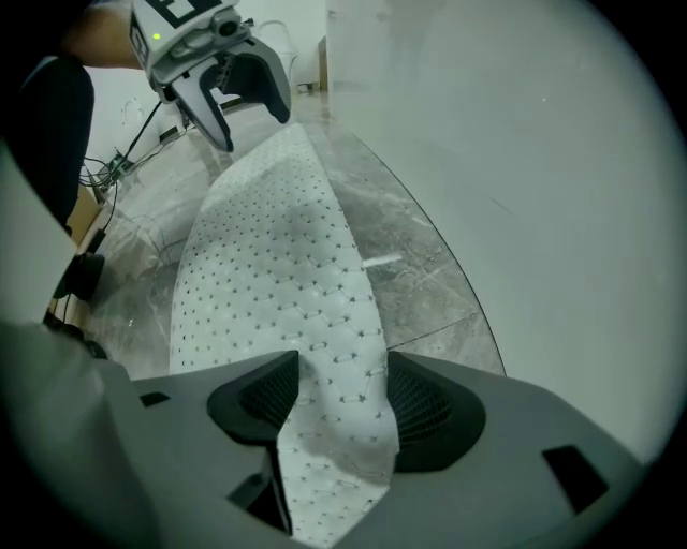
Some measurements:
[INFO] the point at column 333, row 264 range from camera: 13.0 cm
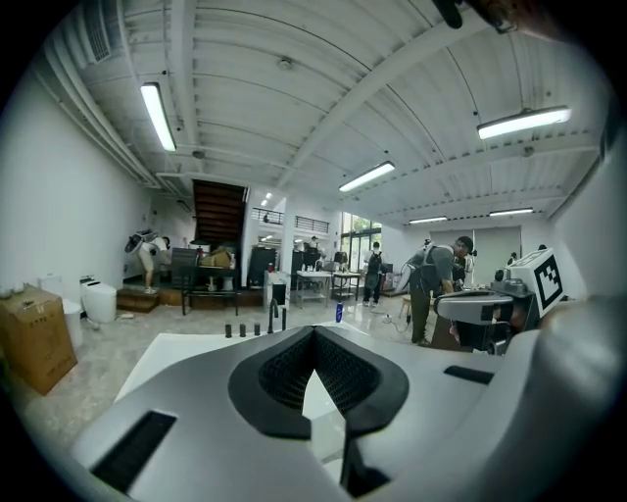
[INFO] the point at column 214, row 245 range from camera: 374.4 cm
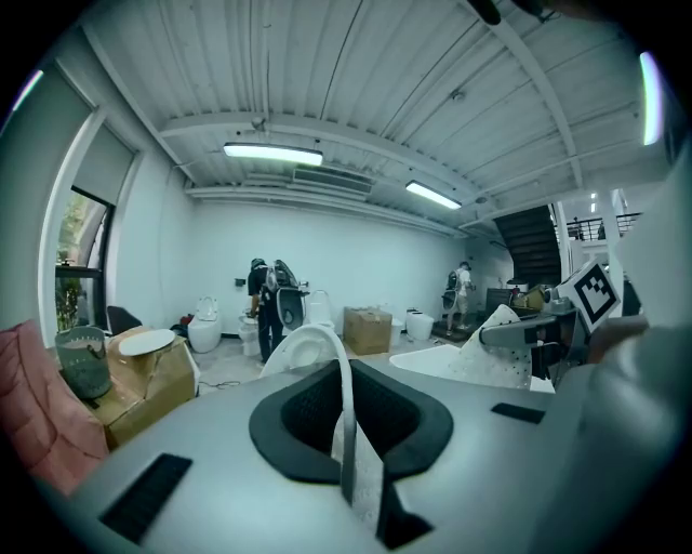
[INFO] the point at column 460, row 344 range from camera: 278.6 cm
